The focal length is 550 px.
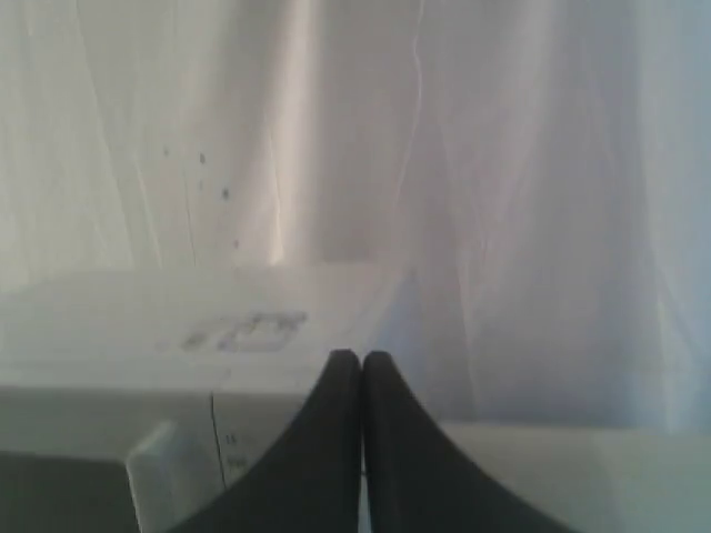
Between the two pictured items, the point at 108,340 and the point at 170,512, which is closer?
the point at 170,512

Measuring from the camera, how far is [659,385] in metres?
0.691

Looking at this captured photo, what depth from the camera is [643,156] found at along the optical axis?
0.616 metres

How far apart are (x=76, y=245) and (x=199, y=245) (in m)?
0.203

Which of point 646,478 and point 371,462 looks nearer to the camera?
point 371,462

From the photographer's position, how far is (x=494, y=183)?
2.166 ft

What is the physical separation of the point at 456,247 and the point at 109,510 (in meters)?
0.471

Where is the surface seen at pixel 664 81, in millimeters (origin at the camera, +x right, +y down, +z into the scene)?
(332, -173, 591)

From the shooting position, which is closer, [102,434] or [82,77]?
[102,434]

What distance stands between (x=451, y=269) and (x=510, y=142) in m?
0.171

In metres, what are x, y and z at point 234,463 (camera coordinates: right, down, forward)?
(-0.067, 0.125, 0.312)

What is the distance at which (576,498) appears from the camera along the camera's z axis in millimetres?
580

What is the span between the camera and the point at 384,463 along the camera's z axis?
0.243ft

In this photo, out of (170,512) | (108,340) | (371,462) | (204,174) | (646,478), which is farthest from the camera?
(204,174)

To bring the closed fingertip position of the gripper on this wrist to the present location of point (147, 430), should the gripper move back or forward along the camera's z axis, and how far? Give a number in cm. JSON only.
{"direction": "forward", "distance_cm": 19.7}

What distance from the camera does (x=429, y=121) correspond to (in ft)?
2.171

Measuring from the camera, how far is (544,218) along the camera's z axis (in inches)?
25.89

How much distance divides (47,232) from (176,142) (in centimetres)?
26.6

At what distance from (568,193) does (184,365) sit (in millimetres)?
479

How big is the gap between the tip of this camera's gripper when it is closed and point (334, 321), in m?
0.313

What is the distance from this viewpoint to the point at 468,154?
66.0 cm

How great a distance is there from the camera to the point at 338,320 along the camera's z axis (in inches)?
17.06

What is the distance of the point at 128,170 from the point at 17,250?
0.818 feet

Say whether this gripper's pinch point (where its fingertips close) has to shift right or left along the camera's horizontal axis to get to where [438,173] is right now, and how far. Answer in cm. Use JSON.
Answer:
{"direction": "right", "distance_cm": 10.4}

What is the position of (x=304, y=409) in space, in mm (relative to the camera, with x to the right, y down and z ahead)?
(-8, 27, 89)

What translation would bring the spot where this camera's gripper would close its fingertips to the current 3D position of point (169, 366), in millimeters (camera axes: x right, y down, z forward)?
(-122, 50, 245)

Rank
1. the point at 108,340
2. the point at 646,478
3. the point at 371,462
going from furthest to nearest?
the point at 646,478 → the point at 108,340 → the point at 371,462
